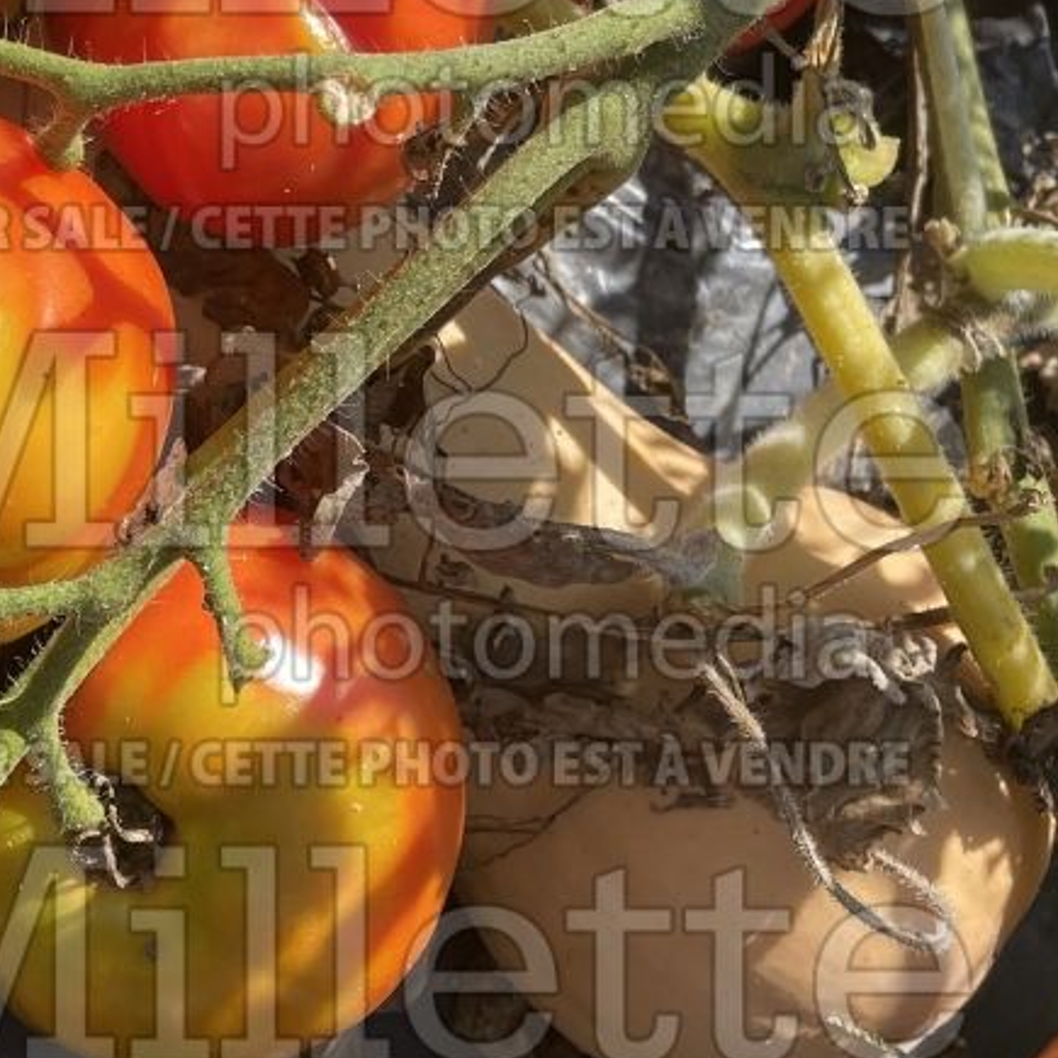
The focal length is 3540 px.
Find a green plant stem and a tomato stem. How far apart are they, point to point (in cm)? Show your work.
Green plant stem: pixel (44, 691), depth ≈ 44.3 cm
Tomato stem: pixel (871, 392), depth ≈ 54.1 cm
Gap in the image plane ≈ 13.0 cm
Depth gap = 54.1 - 44.3 = 9.8 cm
Straight-line distance = √(gap in the image plane² + depth gap²) = √(13.0² + 9.8²) = 16.3 cm
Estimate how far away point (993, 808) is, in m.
0.544
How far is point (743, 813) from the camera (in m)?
0.532
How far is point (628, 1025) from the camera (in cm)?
53.9
